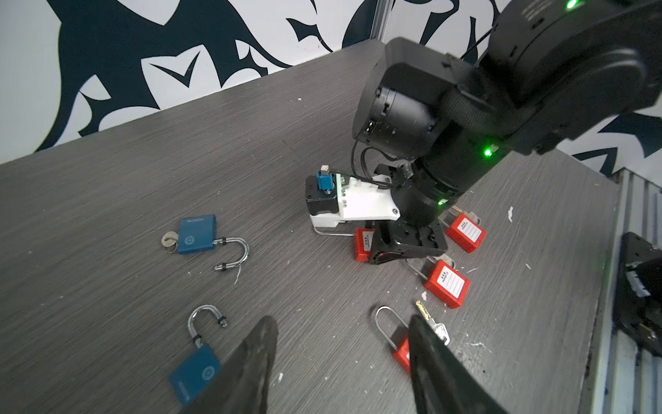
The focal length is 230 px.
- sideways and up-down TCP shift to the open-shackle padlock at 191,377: Left 13.8 centimetres, then down 15.2 centimetres.
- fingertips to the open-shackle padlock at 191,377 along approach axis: 6.4 centimetres.
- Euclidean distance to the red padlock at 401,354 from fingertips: 20.1 centimetres.
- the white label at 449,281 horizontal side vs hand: Right.
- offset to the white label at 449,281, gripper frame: Right 14.7 centimetres, then down 14.0 centimetres, then forward 16.3 centimetres.
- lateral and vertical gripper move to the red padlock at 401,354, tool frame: Right 6.8 centimetres, then down 16.6 centimetres.
